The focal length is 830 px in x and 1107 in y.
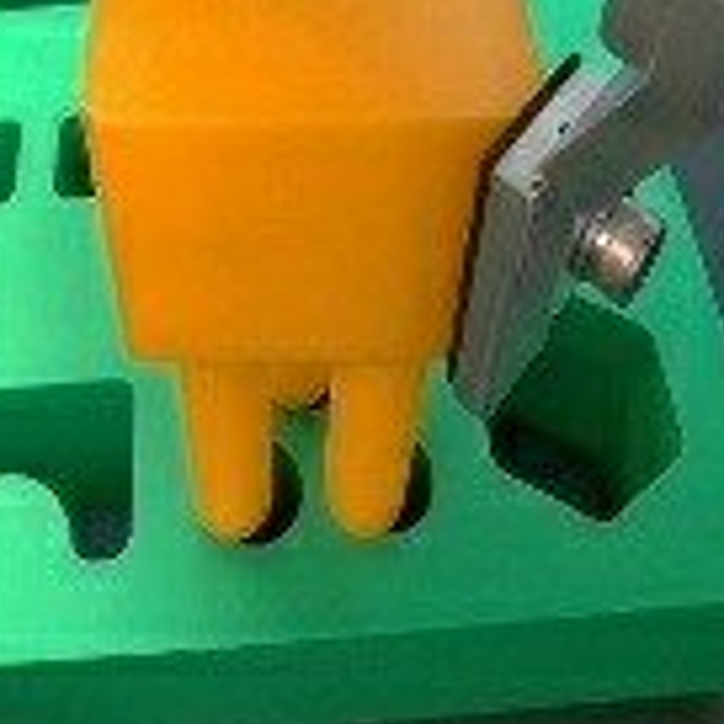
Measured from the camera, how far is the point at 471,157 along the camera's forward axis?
0.386ft

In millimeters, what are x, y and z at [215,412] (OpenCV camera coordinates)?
(-29, 7, 163)

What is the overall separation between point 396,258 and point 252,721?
4.82 inches

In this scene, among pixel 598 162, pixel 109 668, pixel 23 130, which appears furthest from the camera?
pixel 23 130

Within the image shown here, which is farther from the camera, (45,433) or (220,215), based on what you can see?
(45,433)

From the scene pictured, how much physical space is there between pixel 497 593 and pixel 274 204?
0.100 meters

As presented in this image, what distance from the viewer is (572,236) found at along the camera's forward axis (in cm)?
11.6

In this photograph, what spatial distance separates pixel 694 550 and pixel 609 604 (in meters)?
0.024

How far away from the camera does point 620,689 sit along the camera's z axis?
0.740 feet

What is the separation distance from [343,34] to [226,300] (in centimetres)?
3.7

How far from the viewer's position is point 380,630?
186mm

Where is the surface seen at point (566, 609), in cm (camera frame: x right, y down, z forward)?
(4.6, 4.2, 19.1)

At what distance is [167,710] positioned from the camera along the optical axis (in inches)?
8.00

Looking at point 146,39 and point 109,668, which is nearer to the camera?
point 146,39

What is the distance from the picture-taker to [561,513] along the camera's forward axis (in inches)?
7.91

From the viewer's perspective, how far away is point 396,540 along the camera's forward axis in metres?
0.195

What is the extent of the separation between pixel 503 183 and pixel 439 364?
4.42 inches

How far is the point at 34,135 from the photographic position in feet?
0.812

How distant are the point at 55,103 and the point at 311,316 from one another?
157 millimetres

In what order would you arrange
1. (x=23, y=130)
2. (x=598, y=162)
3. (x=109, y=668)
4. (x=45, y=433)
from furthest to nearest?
(x=23, y=130) > (x=45, y=433) > (x=109, y=668) > (x=598, y=162)

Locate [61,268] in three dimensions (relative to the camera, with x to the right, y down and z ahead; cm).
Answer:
(-8.4, -2.0, 22.5)

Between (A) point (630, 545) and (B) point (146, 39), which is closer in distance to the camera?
(B) point (146, 39)

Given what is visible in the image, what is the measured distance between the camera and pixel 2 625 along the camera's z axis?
0.180 m
